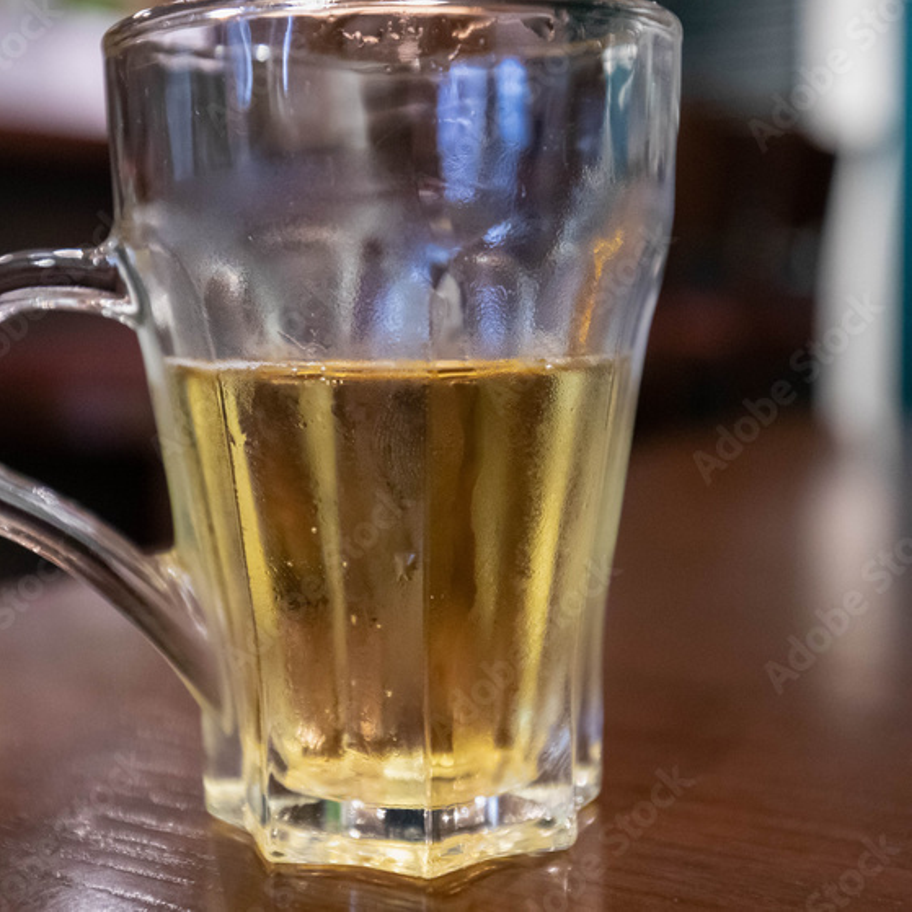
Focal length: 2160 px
Input: How far from the glass handle seen at (13, 490) is the amber liquid seen at (400, 562) (millimeters)?
Output: I get 58 millimeters.
Input: Measure how far the glass base seen at (397, 829) and the glass mug seen at (366, 395) are from each other. (in millimeters)
Output: My estimate is 57 millimeters.
Input: Find the distance between the amber liquid and the camera. (in millimeters)
Output: Roughly 290 millimeters from the viewpoint.
Input: distance from camera to the glass mug (millimeters)?
Output: 286 millimeters, roughly.
Input: Given 420 millimeters, is the glass handle nearer the camera than that? True or false?
Output: True
Input: How far into the scene is the glass base, counting from the camera (millimeters)?
Output: Looks like 283 millimeters.
Input: How far off is the point at (317, 539) from whoever took this picture (millimeters)?
Output: Somewhere near 292 millimeters.
